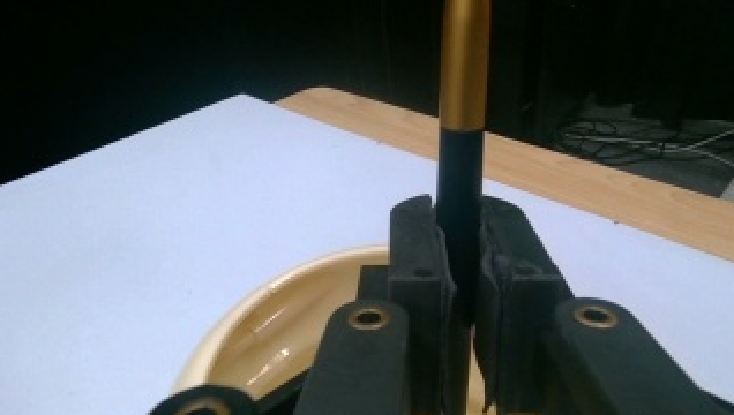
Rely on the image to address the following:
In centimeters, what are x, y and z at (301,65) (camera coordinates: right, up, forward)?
(-16.5, 36.2, 129.9)

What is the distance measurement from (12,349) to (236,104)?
30.8cm

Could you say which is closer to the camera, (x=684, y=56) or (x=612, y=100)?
(x=684, y=56)

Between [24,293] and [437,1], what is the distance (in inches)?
57.63

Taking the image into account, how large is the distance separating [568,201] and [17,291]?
1.174ft

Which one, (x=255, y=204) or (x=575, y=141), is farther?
(x=575, y=141)

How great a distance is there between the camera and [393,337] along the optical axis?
0.07 meters

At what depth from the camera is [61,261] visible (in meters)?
0.33

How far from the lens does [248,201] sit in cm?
36.7

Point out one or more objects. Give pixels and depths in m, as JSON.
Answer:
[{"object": "pen", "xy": [460, 139], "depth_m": 0.087}]

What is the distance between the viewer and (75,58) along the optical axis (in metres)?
0.89

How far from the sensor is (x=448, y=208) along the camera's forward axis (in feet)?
0.29

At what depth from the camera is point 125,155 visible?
44.0 cm

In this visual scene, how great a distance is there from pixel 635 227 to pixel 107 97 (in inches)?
36.60

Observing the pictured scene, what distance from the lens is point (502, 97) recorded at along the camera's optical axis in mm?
1542

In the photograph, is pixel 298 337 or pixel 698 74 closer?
pixel 298 337

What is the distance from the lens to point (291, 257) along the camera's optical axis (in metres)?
0.31

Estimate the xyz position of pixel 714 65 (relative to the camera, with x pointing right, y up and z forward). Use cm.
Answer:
(122.1, 50.0, 165.4)
